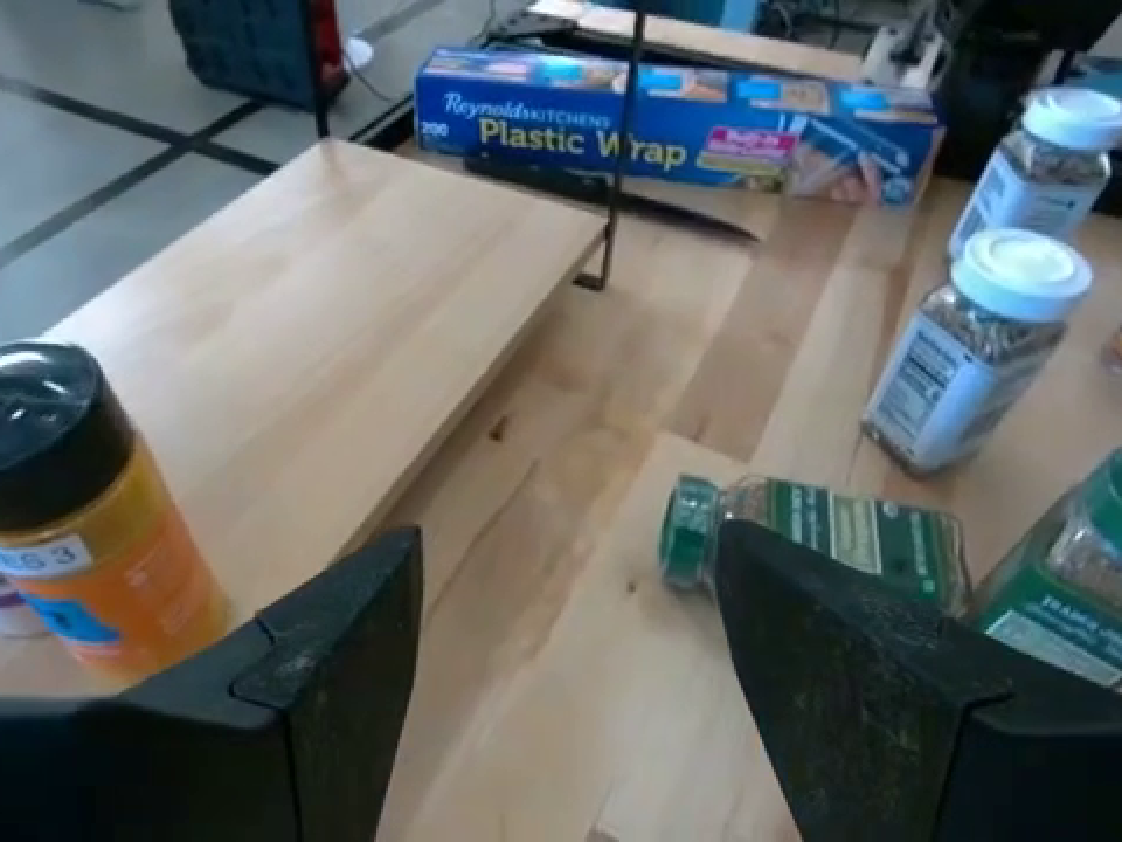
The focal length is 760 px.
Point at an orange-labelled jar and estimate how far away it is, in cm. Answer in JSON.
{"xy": [24, 445], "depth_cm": 16.4}
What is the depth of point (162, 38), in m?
2.801
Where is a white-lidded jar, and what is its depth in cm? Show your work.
Pixel: (985, 330)
Opposite edges: (893, 458), (1051, 237)
Size in the image = √((1051 - 893)² + (458 - 237)²) = 272 px
Physical size ≈ 11.1 cm
Depth = focal length · physical size / size in the image = 760 · 11.1 / 272 = 31.0 cm
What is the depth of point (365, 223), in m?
0.418
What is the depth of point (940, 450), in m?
0.337
